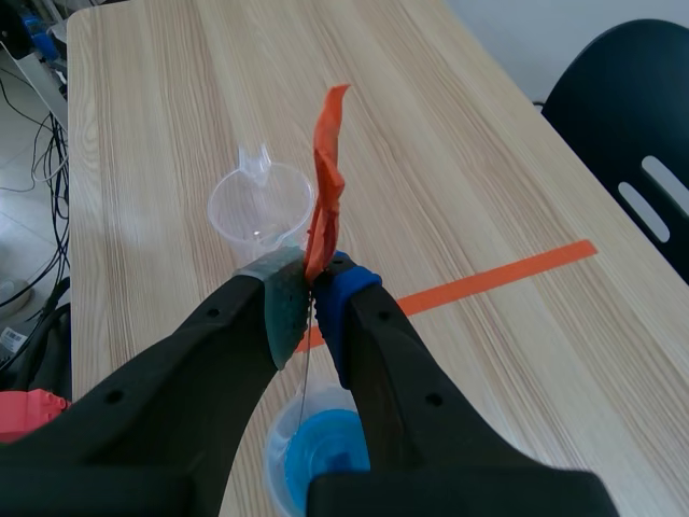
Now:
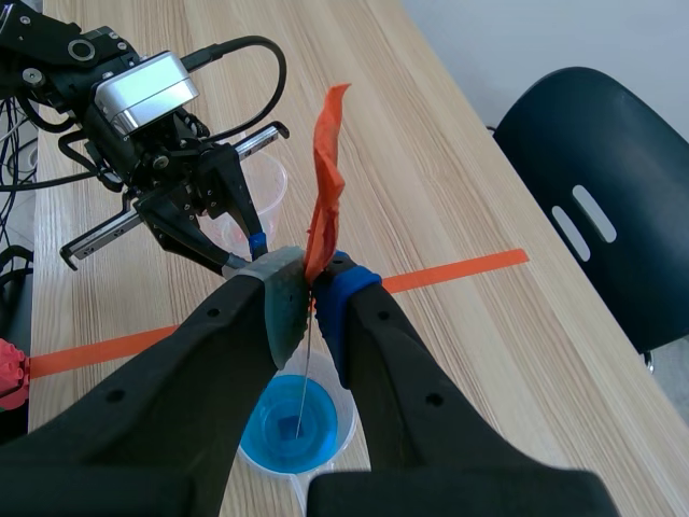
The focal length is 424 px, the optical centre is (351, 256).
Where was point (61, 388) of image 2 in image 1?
hidden
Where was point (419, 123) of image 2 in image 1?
[456, 109]
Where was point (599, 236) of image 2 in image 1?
[679, 212]
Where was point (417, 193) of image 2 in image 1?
[460, 188]
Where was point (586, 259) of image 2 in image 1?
[664, 240]
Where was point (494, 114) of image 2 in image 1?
[542, 88]
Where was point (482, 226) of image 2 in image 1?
[539, 218]
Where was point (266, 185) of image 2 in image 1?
[293, 200]
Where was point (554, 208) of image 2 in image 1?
[621, 185]
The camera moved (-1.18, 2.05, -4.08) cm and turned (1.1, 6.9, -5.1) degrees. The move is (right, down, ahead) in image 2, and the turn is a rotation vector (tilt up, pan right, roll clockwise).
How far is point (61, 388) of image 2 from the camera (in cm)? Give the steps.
Match in image 1: hidden, so can't triangulate
Depth by eye: about 36.5 cm
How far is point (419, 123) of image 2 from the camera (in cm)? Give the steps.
Match in image 1: (456, 109)
Lens distortion: small
Without the rotation = (456, 109) rotated by (-1.1, -6.9, 5.1) degrees = (415, 129)
Disparity in y = 129 - 123 = 6 px, too small to triangulate
Depth by eye: about 62.1 cm
